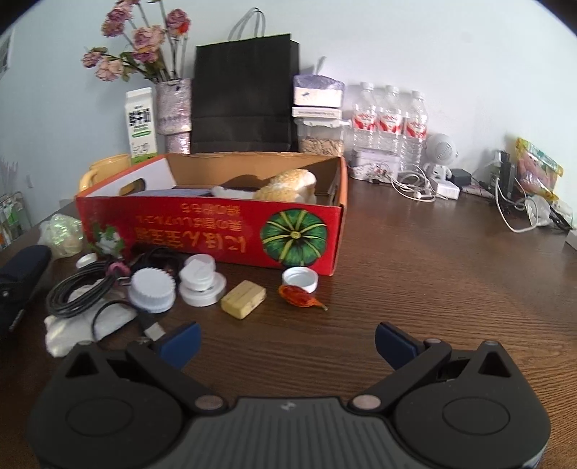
Depth of the spot at pixel (76, 334) from the viewer? Measure in inches. No need to be exact. Tell me briefly. Depth: 6 inches.
Depth of the spot at pixel (396, 266) from the viewer? Measure in inches. No need to be exact. Tell me briefly. Depth: 11 inches.
Depth of the spot at pixel (277, 344) from the viewer? Measure in inches. No need to be exact. Tell me briefly. Depth: 7 inches.
Depth of the spot at pixel (255, 195) from the viewer? Measure in inches. No need to be exact. Tell me briefly. Depth: 11 inches.
Depth of the spot at pixel (112, 274) from the viewer? Measure in inches. No need to be exact. Tell me briefly. Depth: 8 inches.
Depth of the spot at pixel (342, 43) from the viewer? Measure in inches. No need to be exact. Tell me briefly. Depth: 19 inches.
At what distance from the camera does the spot at pixel (238, 56) appear? Measure in inches. No need to be exact. Tell me briefly. Close to 19 inches.
